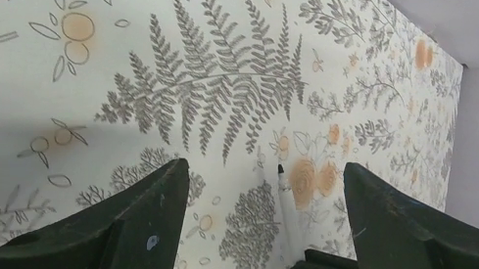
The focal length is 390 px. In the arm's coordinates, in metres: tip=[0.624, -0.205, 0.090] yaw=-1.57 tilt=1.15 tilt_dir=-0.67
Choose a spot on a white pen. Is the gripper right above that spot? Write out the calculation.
White pen: at (294, 254)
Going straight down, the gripper lands at: (159, 154)
Offset right in the picture ≈ 0.103 m
Offset up in the picture ≈ -0.083 m
Picture right, in the arm's axes = (cos(yaw), sin(yaw)) = (cos(-1.57), sin(-1.57)) = (0.001, -1.000)
Picture up, in the arm's axes = (-sin(yaw), cos(yaw)) = (1.000, 0.001)
Move = offset right × picture right + offset up × picture up = 0.103 × (0.001, -1.000) + (-0.083) × (1.000, 0.001) = (-0.083, -0.103) m
Target = tip + move = (0.624, -0.205) + (-0.083, -0.103) = (0.541, -0.308) m
Distance to move = √((-0.083)² + (-0.103)²) = 0.132 m
Lined up (within 0.02 m)? 0.132 ≥ 0.02, so no
